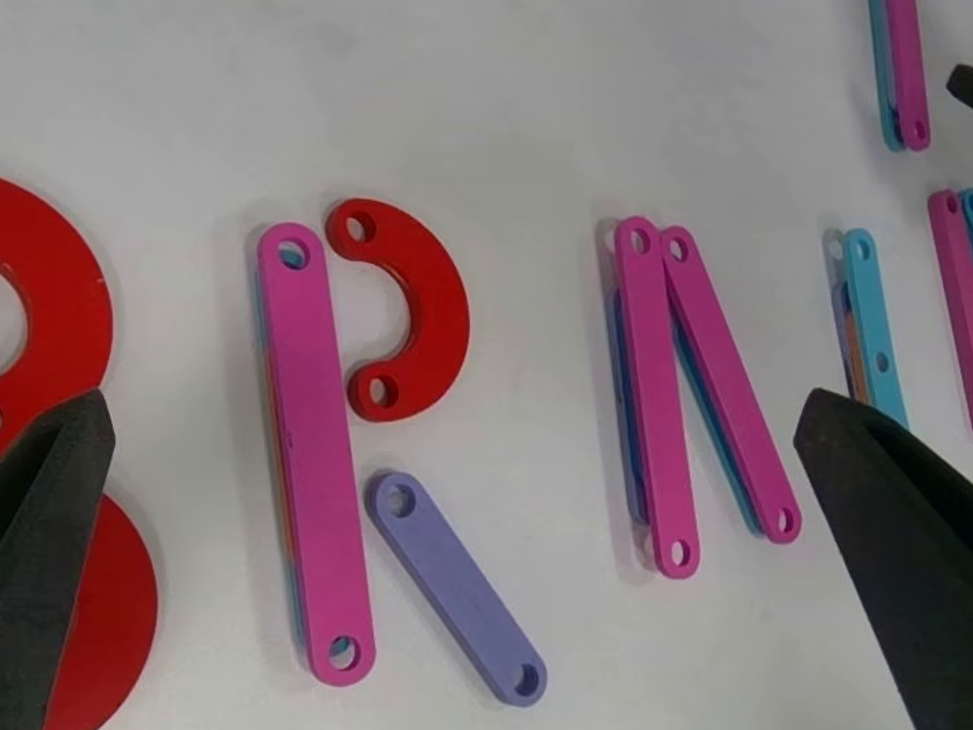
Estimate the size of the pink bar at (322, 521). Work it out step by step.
Actual span ≈ 13.1 cm
Opposite edges: (288, 223), (342, 684)
Span in pixels = √((342 - 288)² + (684 - 223)²) = 464 px
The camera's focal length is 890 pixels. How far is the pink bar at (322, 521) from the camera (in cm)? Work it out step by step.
Depth = focal length × actual span / span in pixels = 890 × 13.1 / 464 = 25.1 cm
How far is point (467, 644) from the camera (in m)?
0.272
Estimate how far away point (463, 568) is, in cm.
27.3
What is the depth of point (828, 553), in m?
0.370
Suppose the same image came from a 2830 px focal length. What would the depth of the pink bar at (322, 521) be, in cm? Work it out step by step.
Depth = focal length × actual span / span in pixels = 2830 × 13.1 / 464 = 79.9 cm
